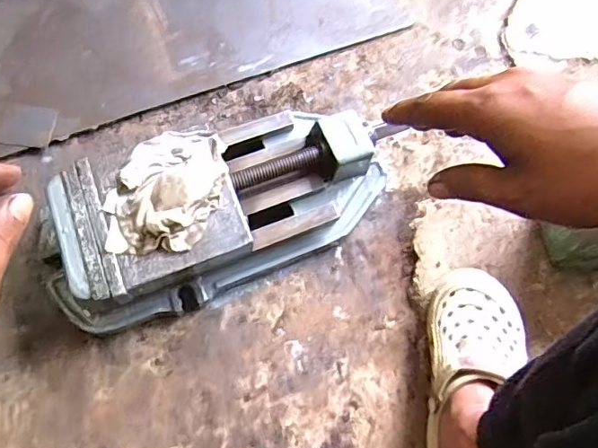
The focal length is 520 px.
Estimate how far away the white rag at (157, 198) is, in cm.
65.5
